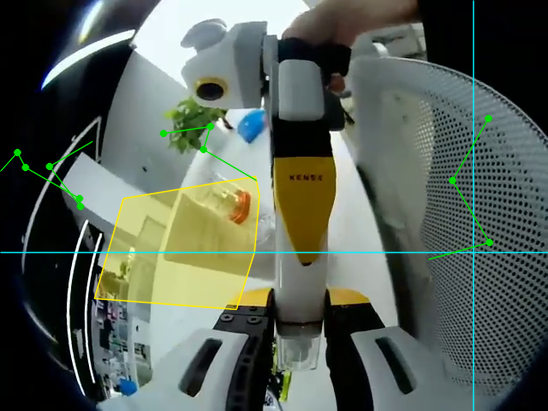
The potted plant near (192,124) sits 0.704 m from the camera.
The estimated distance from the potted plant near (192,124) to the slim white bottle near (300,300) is 0.907 m.
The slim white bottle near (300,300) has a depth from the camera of 0.090 m.
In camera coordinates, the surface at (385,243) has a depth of 0.196 m.
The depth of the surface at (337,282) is 0.210 m.
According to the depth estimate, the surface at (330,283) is 0.214 m from the camera.
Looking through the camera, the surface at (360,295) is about 0.088 m away.
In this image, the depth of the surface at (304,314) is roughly 0.089 m.
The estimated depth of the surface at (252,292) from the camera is 0.101 m.
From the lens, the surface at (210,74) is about 0.089 m away.
